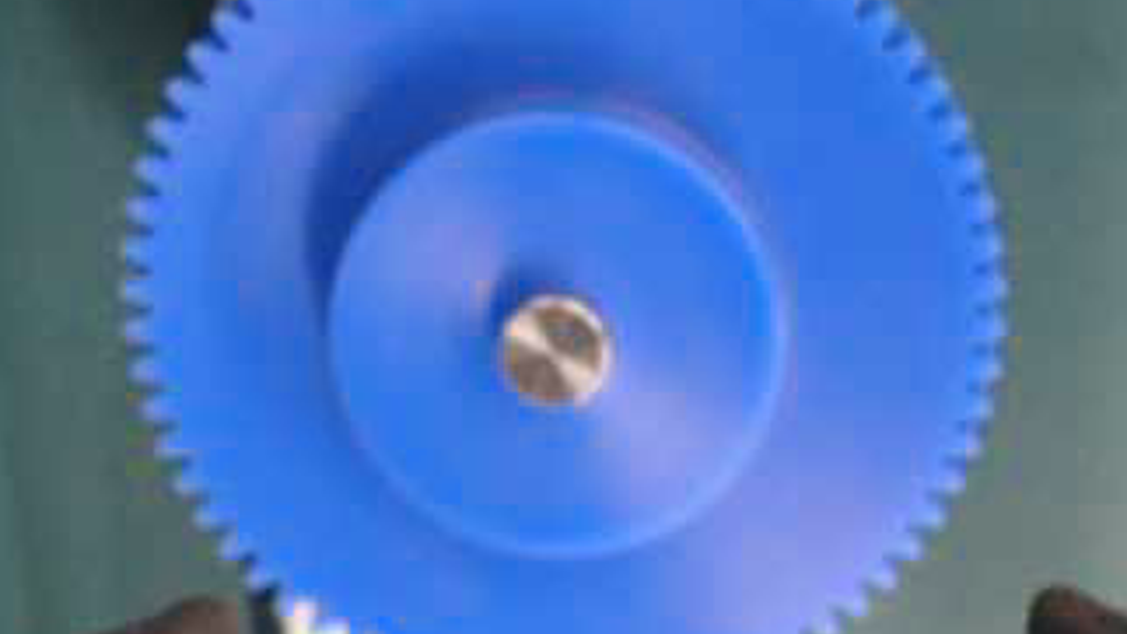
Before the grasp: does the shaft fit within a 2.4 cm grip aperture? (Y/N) Y
